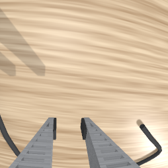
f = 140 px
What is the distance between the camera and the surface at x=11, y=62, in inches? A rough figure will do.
Somewhere near 4 in.
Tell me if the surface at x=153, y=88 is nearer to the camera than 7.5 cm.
Nope
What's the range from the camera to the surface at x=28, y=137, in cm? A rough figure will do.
14 cm, roughly.
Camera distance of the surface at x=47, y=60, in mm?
114 mm or so.
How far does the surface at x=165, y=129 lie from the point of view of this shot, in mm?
Maybe 171 mm.
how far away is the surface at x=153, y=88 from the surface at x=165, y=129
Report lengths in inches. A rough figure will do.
The distance is about 3 in.
